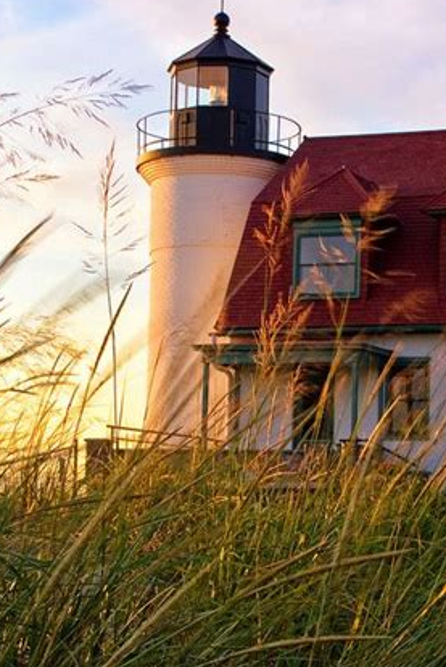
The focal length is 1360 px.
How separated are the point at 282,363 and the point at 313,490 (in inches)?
18.1

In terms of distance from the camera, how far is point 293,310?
14.4 ft

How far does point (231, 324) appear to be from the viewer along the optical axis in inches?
945

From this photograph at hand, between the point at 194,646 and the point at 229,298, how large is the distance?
3.20 feet

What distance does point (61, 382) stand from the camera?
10.2ft

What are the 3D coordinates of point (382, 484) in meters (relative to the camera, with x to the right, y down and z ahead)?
(0.48, 0.45, 4.08)

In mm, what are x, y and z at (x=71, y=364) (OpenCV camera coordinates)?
(-336, 70, 3020)

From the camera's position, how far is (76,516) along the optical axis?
283cm

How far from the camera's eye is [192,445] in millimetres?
3622

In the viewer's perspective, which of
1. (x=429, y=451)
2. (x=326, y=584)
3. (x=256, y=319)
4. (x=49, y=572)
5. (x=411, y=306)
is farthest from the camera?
(x=256, y=319)

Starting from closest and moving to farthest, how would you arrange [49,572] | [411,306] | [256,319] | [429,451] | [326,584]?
1. [49,572]
2. [326,584]
3. [429,451]
4. [411,306]
5. [256,319]

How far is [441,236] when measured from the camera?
23354mm

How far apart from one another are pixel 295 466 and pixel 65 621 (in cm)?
258

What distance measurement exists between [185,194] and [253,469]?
23.0 metres

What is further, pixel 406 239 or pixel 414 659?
pixel 406 239

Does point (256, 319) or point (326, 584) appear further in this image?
point (256, 319)

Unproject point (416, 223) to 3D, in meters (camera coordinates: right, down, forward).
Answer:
(3.41, -1.95, 23.95)

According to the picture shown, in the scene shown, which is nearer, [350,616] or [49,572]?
[49,572]

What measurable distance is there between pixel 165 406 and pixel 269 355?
1111mm

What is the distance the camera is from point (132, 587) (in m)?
2.43

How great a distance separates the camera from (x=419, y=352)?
23249 mm

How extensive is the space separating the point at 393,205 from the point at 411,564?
21260 millimetres

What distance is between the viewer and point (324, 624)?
2.89 m
